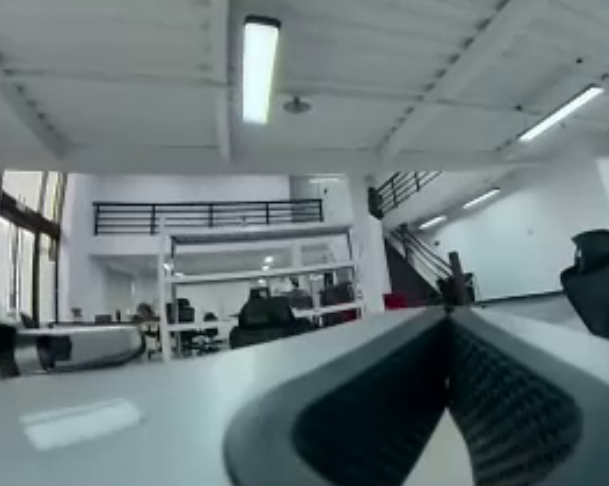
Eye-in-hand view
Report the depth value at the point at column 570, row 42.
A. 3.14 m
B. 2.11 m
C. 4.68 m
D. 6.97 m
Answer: B.
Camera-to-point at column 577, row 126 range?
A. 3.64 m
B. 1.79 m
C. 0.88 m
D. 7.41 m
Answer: A.
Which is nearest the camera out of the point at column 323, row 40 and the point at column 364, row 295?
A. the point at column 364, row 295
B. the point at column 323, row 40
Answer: B.
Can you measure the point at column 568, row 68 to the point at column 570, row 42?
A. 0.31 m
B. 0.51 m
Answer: B.
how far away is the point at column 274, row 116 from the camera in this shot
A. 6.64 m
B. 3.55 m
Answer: B.
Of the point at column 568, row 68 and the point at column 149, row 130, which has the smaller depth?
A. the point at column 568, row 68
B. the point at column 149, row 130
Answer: A.
